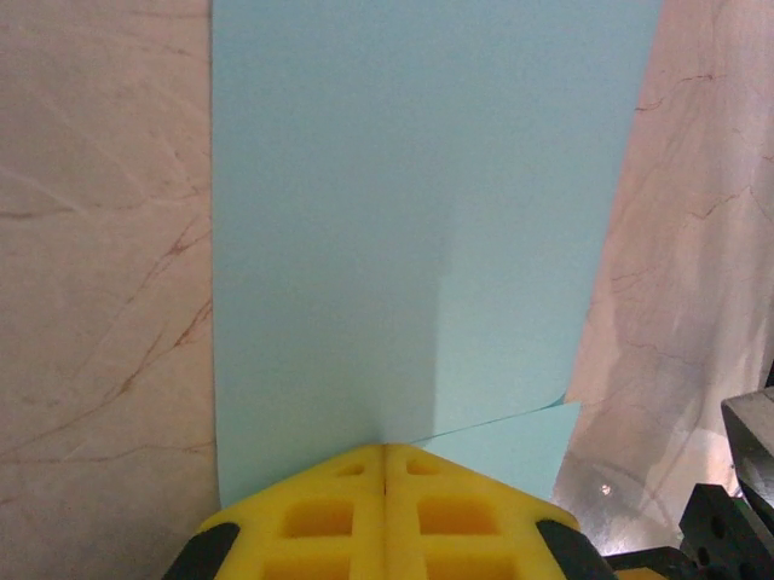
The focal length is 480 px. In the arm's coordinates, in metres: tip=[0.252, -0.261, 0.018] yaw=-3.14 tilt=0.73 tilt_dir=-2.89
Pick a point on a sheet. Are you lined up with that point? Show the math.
Sheet: at (411, 218)
Where the gripper would land, going straight down: (376, 465)
Gap right in the image ≈ 0.007 m
Gap up in the image ≈ 0.048 m
Image right, in the arm's axes = (cos(yaw), sin(yaw)) = (cos(-3.14), sin(-3.14)) = (-1.000, -0.002)
Image up, in the arm's axes = (-sin(yaw), cos(yaw)) = (0.002, -1.000)
Move = gap right × image right + gap up × image up = 0.007 × (-1.000, -0.002) + 0.048 × (0.002, -1.000) = (-0.007, -0.048) m
New position = tip + move = (0.252, -0.261) + (-0.007, -0.048) = (0.245, -0.309) m
Length of the move = √((-0.007)² + (-0.048)²) = 0.049 m
Lined up (within 0.02 m)? 0.049 ≥ 0.02, so no
